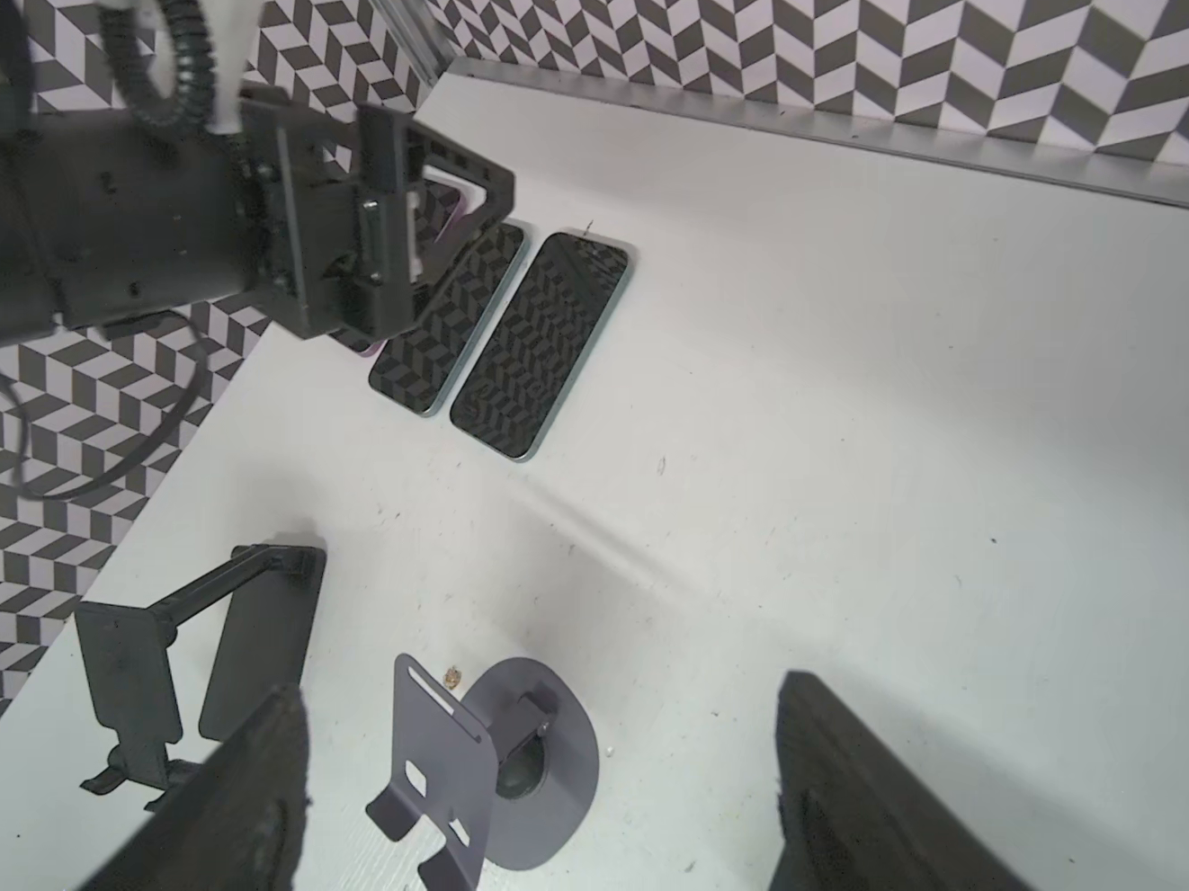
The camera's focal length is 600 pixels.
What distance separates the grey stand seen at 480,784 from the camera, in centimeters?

22.3 centimeters

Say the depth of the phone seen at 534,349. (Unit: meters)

0.396 meters

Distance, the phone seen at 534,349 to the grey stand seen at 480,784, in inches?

9.3 inches

